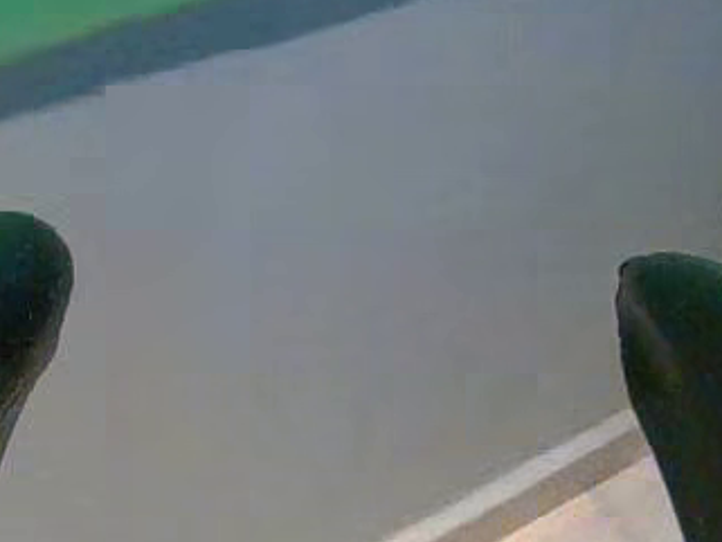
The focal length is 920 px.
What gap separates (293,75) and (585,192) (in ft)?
0.777

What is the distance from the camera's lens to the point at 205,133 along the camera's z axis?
1.030 ft

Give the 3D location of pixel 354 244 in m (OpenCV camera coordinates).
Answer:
(-0.003, -0.012, 0.413)

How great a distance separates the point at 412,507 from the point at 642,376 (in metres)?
0.627

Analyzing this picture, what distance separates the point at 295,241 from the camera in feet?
1.271

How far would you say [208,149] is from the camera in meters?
0.320

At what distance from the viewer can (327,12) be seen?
1.010 ft

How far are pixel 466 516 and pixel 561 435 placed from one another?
101mm

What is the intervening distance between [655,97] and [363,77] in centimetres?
20.1

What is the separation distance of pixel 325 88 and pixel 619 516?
0.613 metres

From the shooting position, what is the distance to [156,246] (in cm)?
33.9

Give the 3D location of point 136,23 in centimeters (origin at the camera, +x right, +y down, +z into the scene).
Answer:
(-6.8, -7.5, 26.7)

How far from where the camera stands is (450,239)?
1.505 feet

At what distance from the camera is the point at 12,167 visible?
0.906 ft

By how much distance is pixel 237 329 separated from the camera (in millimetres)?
407

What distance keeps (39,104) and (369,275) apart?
20.6cm

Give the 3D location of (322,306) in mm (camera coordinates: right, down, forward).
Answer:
(-18, 17, 435)

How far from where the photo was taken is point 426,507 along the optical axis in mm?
720
